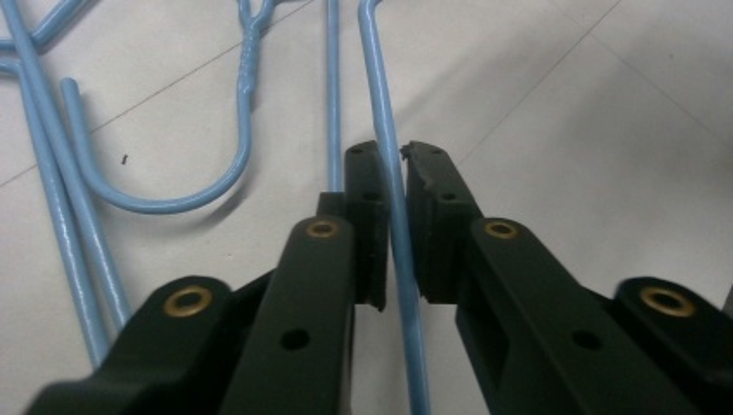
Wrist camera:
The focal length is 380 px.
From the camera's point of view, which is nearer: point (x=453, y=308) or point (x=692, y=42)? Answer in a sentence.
Point (x=453, y=308) is nearer.
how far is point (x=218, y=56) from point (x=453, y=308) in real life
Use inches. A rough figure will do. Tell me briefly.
Straight line: 5 in.
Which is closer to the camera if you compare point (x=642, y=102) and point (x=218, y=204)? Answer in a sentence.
Point (x=218, y=204) sits closer.
